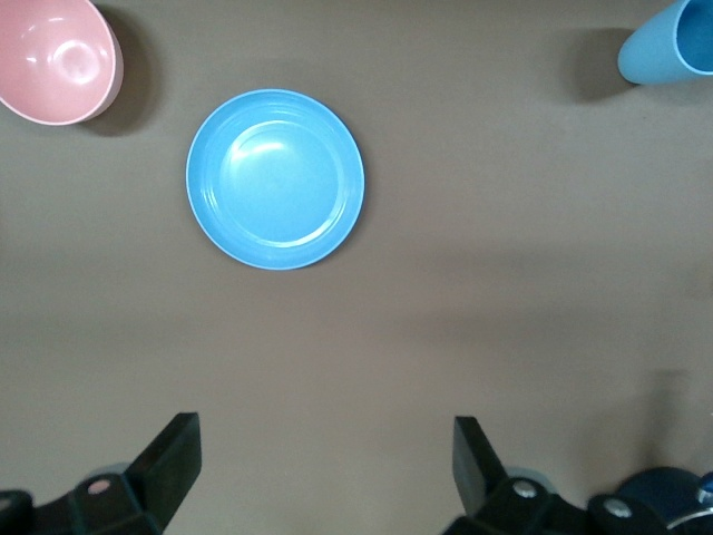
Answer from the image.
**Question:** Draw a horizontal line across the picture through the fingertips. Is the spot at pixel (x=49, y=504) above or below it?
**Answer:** below

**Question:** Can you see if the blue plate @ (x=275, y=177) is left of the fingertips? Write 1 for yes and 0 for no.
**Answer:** 1

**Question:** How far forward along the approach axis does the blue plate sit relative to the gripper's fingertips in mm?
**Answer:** 355

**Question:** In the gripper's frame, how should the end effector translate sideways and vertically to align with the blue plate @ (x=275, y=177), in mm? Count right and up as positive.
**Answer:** -83, 126

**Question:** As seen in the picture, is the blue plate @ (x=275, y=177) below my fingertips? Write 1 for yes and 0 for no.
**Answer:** 0

